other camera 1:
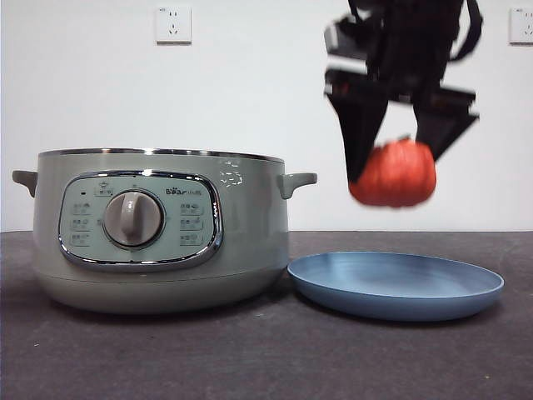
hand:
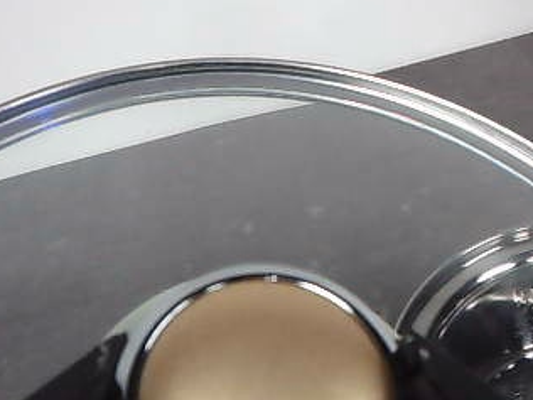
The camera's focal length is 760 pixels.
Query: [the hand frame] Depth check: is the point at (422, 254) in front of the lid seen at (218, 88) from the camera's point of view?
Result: no
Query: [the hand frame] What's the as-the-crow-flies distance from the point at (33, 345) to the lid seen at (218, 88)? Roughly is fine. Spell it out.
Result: five hundred thirty-six millimetres
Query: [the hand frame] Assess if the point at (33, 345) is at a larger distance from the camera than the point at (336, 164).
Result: no
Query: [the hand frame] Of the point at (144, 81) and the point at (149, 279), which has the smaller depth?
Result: the point at (144, 81)
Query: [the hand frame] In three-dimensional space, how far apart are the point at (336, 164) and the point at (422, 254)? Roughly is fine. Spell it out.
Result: one hundred sixty millimetres
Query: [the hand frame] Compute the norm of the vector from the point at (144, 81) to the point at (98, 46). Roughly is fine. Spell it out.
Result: six hundred forty-six millimetres
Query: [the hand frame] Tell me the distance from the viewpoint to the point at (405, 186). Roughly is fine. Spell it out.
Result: seven hundred seventeen millimetres
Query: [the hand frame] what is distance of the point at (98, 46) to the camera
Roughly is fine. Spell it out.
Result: seven hundred eighty-seven millimetres
